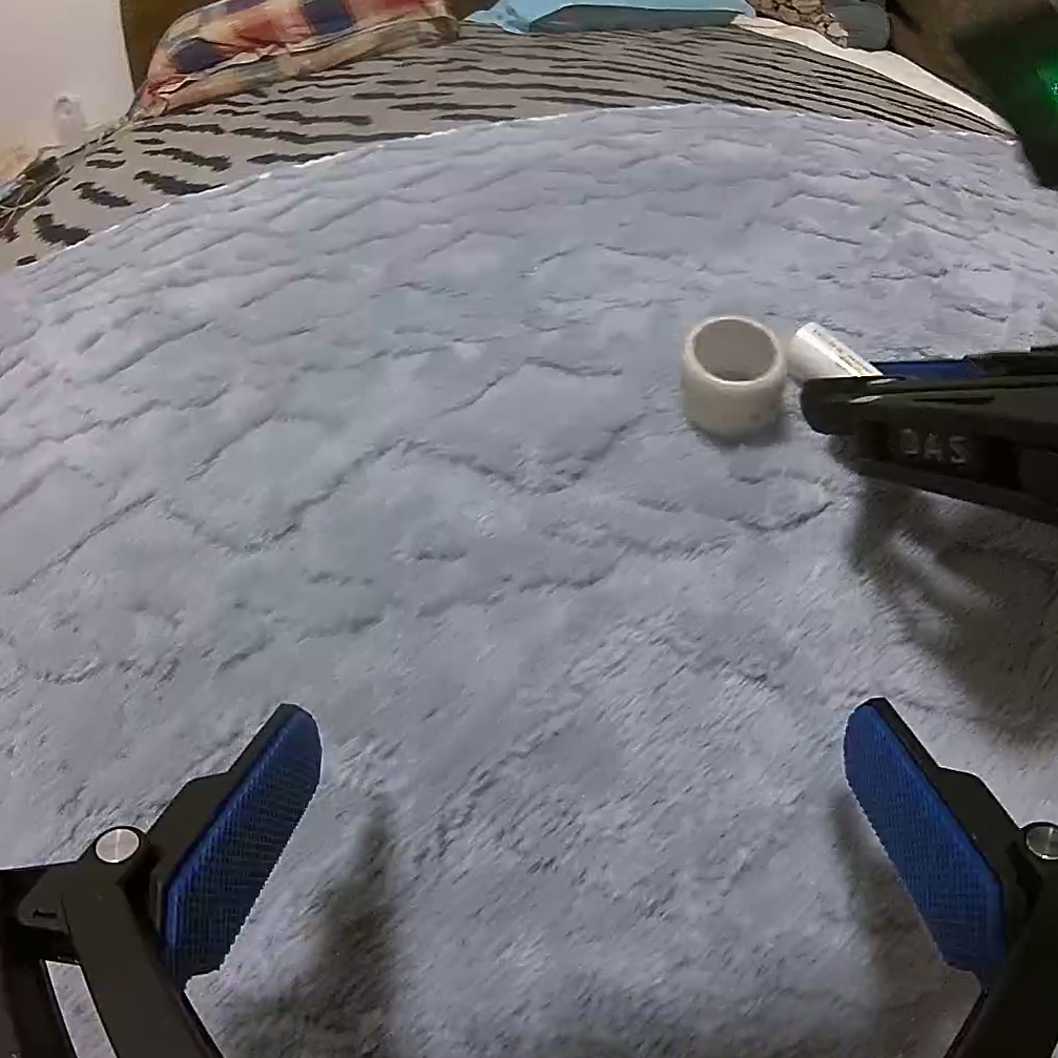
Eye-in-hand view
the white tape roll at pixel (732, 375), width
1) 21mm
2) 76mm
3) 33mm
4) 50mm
3)
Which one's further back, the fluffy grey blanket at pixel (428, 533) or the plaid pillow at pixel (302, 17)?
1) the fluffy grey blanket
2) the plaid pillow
2)
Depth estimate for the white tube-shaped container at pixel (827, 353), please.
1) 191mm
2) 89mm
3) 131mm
1)
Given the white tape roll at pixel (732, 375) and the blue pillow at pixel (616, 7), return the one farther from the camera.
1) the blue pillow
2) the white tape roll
1)
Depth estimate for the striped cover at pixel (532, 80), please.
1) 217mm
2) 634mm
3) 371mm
2)
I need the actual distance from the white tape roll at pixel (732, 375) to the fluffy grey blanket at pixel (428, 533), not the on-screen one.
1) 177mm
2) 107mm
2)
